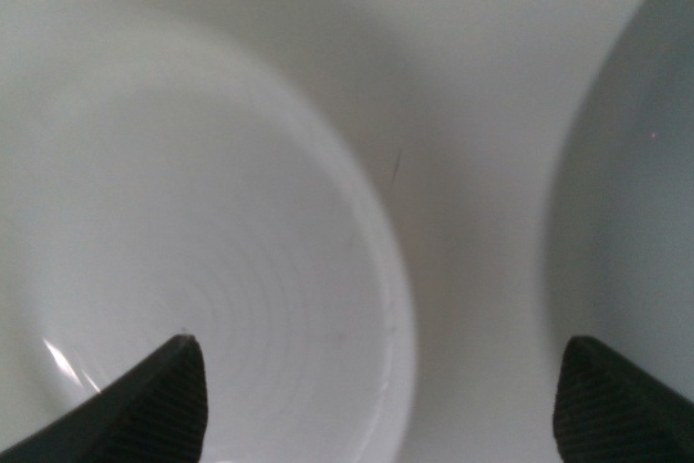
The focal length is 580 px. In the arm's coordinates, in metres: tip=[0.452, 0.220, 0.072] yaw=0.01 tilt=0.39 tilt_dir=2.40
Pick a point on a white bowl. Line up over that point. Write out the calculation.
White bowl: at (156, 245)
Spot straight below the gripper: (423, 321)
Offset right in the image: about -0.091 m
Offset up in the image: about 0.022 m
Image right, in the arm's axes = (cos(yaw), sin(yaw)) = (cos(0.01), sin(0.01)) = (1.000, 0.010)
Image up, in the arm's axes = (-sin(yaw), cos(yaw)) = (-0.010, 1.000)
Move = offset right * image right + offset up * image up = -0.091 * (1.000, 0.010) + 0.022 * (-0.010, 1.000) = (-0.091, 0.021) m
Target = tip + move = (0.452, 0.220) + (-0.091, 0.021) = (0.361, 0.241) m
Length of the move = sqrt((-0.091)^2 + 0.021^2) = 0.093 m
Lined up to begin with (within 0.02 m)? 0.093 >= 0.02, so no
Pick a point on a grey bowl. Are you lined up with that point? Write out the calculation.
Grey bowl: at (675, 193)
Spot straight below the gripper: (423, 321)
Offset right in the image: about 0.065 m
Offset up in the image: about 0.039 m
Image right, in the arm's axes = (cos(yaw), sin(yaw)) = (cos(0.01), sin(0.01)) = (1.000, 0.010)
Image up, in the arm's axes = (-sin(yaw), cos(yaw)) = (-0.010, 1.000)
Move = offset right * image right + offset up * image up = 0.065 * (1.000, 0.010) + 0.039 * (-0.010, 1.000) = (0.065, 0.040) m
Target = tip + move = (0.452, 0.220) + (0.065, 0.040) = (0.517, 0.260) m
Length of the move = sqrt(0.065^2 + 0.040^2) = 0.076 m
Lined up (within 0.02 m)? 0.076 >= 0.02, so no
